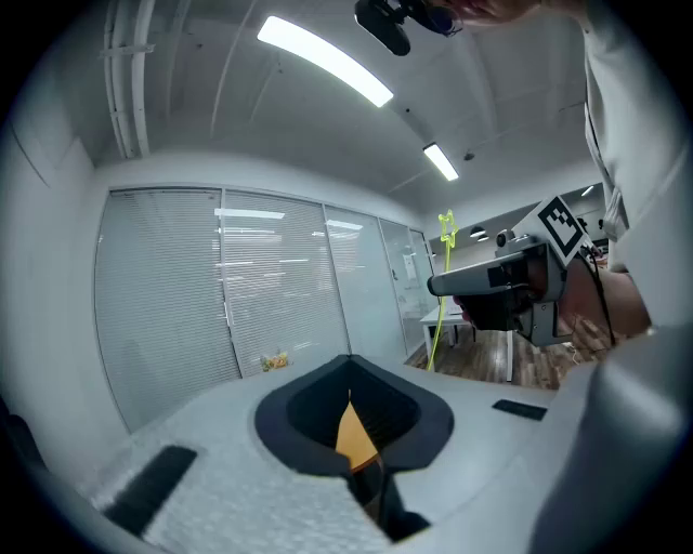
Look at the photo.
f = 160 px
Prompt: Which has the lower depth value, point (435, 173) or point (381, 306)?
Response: Point (381, 306) is nearer.

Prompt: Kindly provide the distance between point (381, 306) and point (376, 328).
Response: Just about 0.31 m.

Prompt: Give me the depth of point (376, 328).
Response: 2.01 m.

